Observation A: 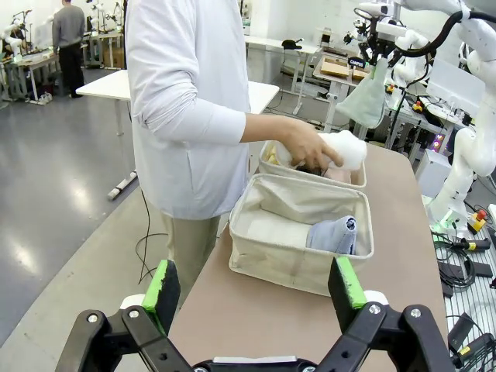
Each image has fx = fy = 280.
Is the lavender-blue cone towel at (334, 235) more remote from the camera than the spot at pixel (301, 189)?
no
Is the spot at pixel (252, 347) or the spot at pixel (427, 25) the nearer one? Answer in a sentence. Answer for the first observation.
Weighing the spot at pixel (252, 347) against the spot at pixel (427, 25) for camera distance, the nearer is the spot at pixel (252, 347).
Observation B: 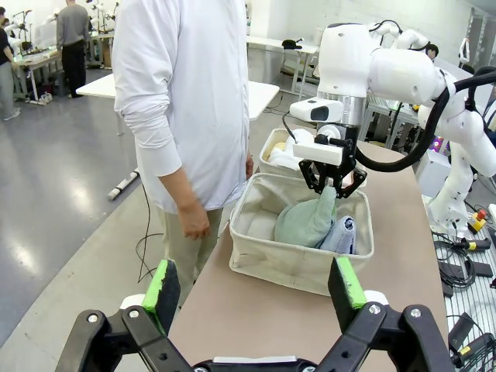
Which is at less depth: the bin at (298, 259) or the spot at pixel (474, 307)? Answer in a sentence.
Of the bin at (298, 259) and the spot at pixel (474, 307), the one in front from the camera's view is the bin at (298, 259).
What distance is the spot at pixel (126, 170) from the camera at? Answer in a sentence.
Relative to the camera, the spot at pixel (126, 170) sits at a depth of 2.226 meters.
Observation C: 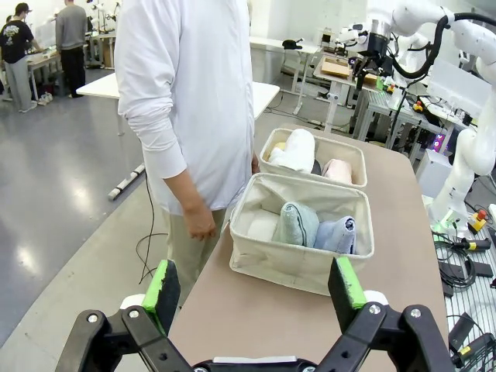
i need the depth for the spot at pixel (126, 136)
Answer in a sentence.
Along the camera's viewing axis, the spot at pixel (126, 136) is 2.620 meters out.
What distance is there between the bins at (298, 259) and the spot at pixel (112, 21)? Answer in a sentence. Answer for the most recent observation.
The straight-line distance between the bins at (298, 259) and the spot at pixel (112, 21) is 5.365 meters.
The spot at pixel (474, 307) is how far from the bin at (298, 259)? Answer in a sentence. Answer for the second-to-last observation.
The real-world distance between the bin at (298, 259) and the spot at pixel (474, 307) is approximately 0.747 meters.
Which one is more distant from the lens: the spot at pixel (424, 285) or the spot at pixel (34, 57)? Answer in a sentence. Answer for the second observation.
Comparing the spot at pixel (424, 285) with the spot at pixel (34, 57), the object at greater depth is the spot at pixel (34, 57).
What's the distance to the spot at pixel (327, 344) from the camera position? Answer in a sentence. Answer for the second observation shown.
From the lens, the spot at pixel (327, 344) is about 0.469 meters away.
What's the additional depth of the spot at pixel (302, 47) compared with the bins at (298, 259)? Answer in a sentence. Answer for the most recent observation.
From the camera, the spot at pixel (302, 47) is more distant than the bins at (298, 259) by 2.518 meters.
